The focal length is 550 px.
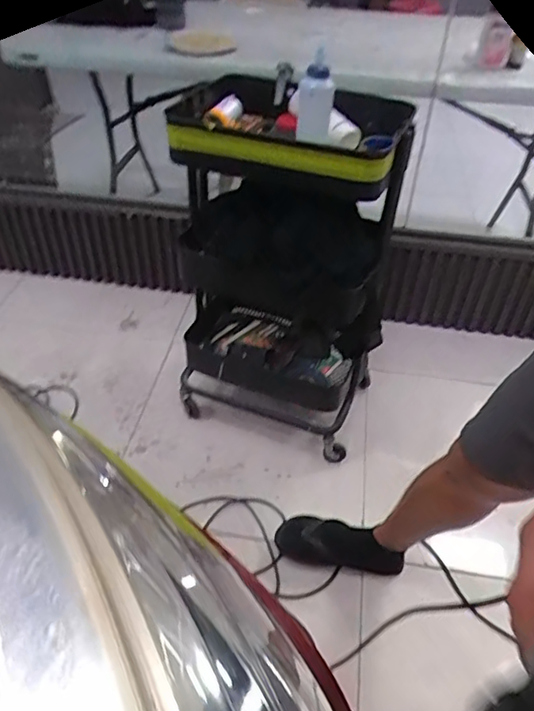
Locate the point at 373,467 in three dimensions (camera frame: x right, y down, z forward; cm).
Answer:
(26.8, 28.2, 137.1)

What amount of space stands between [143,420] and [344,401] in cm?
54.2

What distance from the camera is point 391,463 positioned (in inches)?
54.08

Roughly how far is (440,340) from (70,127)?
1.437 meters

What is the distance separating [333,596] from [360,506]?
0.236 metres

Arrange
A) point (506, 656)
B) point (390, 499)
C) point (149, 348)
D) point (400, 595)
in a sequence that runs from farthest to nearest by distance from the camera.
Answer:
point (149, 348) → point (390, 499) → point (400, 595) → point (506, 656)

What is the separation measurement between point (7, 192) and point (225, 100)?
107.7 centimetres

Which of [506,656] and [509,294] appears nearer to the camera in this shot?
[506,656]

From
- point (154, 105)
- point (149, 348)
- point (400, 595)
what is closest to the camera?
point (400, 595)

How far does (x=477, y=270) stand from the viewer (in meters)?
1.665

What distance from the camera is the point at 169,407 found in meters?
1.507

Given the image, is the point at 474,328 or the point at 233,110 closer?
the point at 233,110

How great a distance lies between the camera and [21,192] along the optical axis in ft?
6.165

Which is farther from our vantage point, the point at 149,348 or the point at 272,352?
the point at 149,348

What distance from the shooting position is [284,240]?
112.9 cm

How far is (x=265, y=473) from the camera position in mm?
1359

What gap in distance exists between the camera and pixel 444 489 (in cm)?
88.9

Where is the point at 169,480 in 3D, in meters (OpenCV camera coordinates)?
(-0.240, 0.306, 1.336)

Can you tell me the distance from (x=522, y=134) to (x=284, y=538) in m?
1.558

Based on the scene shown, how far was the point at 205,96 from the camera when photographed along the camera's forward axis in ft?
3.636

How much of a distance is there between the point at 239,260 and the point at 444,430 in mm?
701

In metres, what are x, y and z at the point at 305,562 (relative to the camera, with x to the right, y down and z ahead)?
(0.083, 0.446, 1.174)

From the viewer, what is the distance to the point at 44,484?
335 mm
